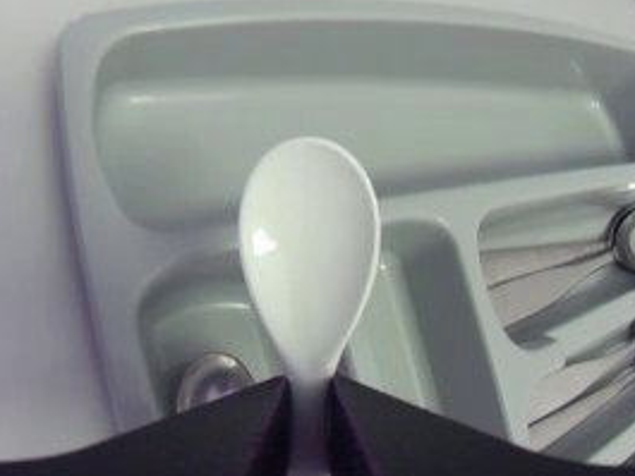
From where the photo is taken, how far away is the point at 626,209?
30.0 cm

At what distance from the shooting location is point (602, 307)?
24.5 centimetres

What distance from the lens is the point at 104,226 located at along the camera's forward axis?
14.6 centimetres

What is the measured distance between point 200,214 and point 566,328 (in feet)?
0.545

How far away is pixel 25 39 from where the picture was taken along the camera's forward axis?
0.183 m

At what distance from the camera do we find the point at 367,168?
0.234 metres

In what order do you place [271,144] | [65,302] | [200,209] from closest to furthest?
[65,302], [200,209], [271,144]

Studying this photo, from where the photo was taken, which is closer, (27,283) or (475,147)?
(27,283)

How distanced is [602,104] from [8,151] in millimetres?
358

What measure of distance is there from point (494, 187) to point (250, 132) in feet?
0.320

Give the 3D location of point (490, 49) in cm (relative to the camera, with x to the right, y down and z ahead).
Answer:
(8.4, -9.3, 24.7)

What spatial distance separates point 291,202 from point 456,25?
0.523 feet

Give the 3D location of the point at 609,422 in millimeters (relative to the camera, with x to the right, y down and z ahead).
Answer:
(151, 95, 242)

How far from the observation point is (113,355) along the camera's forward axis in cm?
13.8

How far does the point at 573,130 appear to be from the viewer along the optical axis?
321 millimetres

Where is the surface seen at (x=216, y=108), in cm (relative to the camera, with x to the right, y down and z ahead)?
(-4.0, -5.1, 20.9)

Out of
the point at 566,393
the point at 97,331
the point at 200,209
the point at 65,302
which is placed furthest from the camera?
the point at 566,393

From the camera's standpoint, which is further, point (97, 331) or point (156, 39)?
point (156, 39)

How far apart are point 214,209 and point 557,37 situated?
0.644ft

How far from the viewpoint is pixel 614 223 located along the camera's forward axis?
0.979 feet

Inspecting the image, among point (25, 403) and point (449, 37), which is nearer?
point (25, 403)

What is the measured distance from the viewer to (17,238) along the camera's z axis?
0.163m

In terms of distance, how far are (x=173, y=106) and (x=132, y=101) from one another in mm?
16
